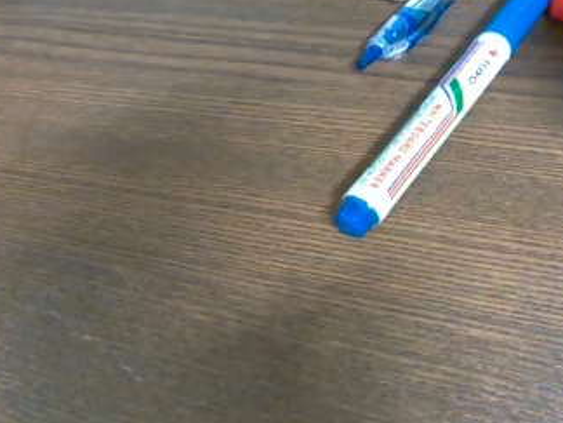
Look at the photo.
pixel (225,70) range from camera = 0.263 m
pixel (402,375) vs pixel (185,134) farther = pixel (185,134)
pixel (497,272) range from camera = 0.196 m
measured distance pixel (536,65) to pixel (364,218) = 0.105 m
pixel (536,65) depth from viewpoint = 0.243 m
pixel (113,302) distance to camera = 0.204 m
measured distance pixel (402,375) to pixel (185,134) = 0.133 m
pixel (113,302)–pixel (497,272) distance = 0.136 m
